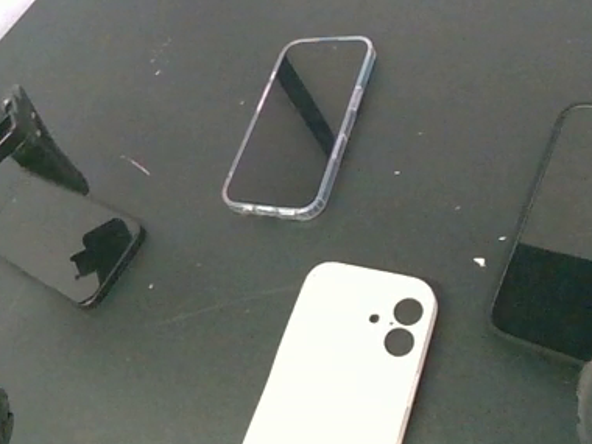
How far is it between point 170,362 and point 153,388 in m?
0.018

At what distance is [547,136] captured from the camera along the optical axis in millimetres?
358

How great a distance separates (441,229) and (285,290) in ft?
0.320

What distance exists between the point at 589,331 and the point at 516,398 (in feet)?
0.150

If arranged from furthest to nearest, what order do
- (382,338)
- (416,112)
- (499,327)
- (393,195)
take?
(416,112)
(393,195)
(382,338)
(499,327)

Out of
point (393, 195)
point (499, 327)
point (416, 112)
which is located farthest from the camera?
point (416, 112)

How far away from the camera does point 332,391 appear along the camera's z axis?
0.322 metres

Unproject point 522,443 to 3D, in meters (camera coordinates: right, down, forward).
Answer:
(0.102, 0.099, 0.284)

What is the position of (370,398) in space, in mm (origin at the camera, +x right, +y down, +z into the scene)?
(37, 88, 314)

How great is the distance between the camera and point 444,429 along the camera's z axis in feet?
0.979

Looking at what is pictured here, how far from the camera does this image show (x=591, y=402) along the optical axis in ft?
0.315

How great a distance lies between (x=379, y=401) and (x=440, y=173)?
140mm

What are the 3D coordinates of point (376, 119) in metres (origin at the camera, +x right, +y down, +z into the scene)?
(0.054, -0.070, 0.411)

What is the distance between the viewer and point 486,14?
42.4cm

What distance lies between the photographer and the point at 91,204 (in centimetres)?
46.8

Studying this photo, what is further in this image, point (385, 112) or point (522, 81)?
point (385, 112)

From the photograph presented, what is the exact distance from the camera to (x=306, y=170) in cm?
39.9

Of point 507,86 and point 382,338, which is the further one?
point 507,86

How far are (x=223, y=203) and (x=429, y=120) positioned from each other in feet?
0.488

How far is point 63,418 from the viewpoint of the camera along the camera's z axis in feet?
1.245

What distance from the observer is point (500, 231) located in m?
0.339

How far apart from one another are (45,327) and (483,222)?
0.977 feet

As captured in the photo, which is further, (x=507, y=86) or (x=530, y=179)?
(x=507, y=86)
